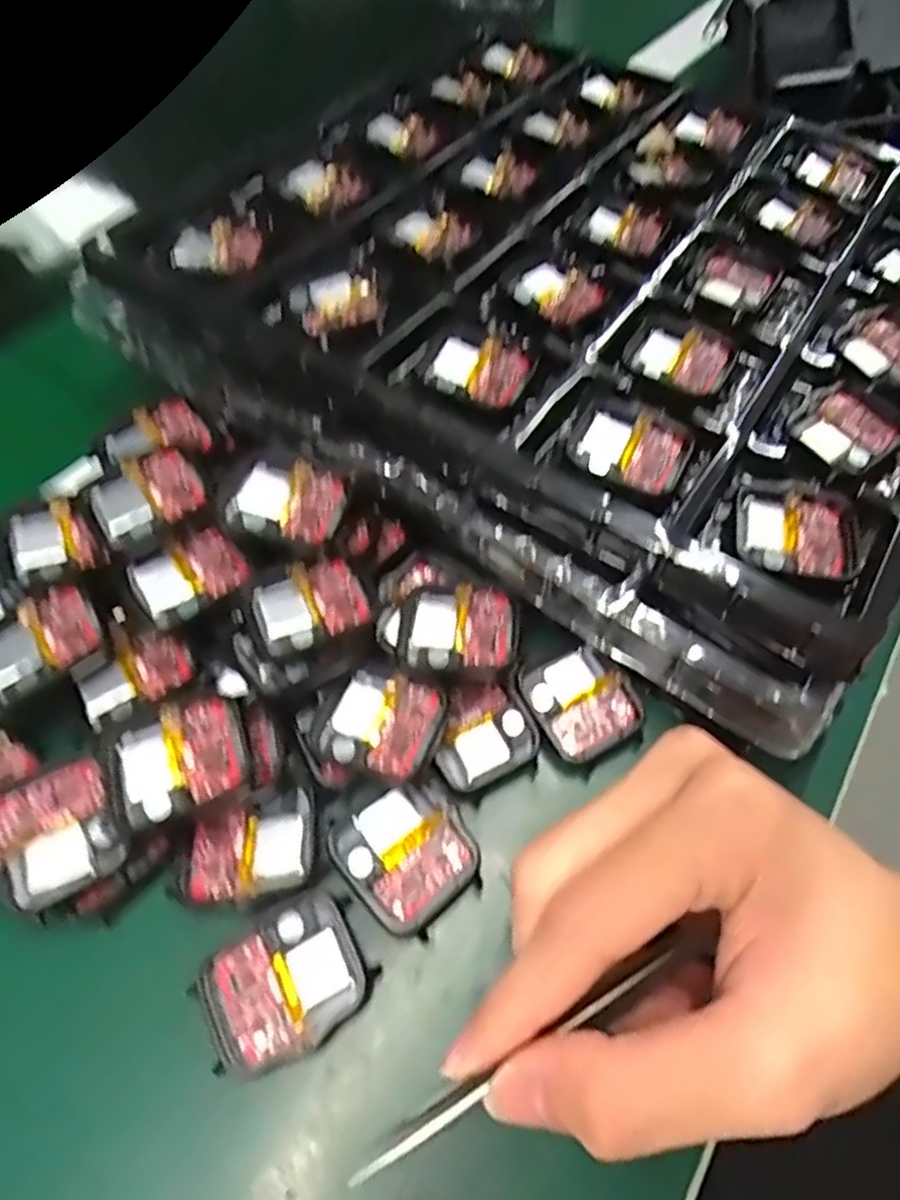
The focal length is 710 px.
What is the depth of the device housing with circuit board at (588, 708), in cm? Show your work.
Endpoints: (555, 658), (612, 750)
Actual size: about 4.0 cm
Size in the image = sqrt((612 - 555)^2 + (750 - 658)^2) = 108 px
Distance from the camera = focal length * actual size / size in the image = 710 * 4.0 / 108 = 26.3 cm
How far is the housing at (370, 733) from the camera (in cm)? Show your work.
Endpoints: (322, 703), (434, 747)
Actual size: about 4.1 cm
Size in the image = sqrt((434 - 322)^2 + (747 - 703)^2) = 120 px
Distance from the camera = focal length * actual size / size in the image = 710 * 4.1 / 120 = 24.3 cm
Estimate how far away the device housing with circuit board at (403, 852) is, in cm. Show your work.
Endpoints: (355, 797), (452, 903)
Actual size: about 4.7 cm
Size in the image = sqrt((452 - 355)^2 + (903 - 797)^2) = 144 px
Distance from the camera = focal length * actual size / size in the image = 710 * 4.7 / 144 = 23.2 cm
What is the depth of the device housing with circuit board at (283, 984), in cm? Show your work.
Endpoints: (209, 1031), (357, 943)
Actual size: about 5.1 cm
Size in the image = sqrt((357 - 209)^2 + (1031 - 943)^2) = 172 px
Distance from the camera = focal length * actual size / size in the image = 710 * 5.1 / 172 = 21.1 cm
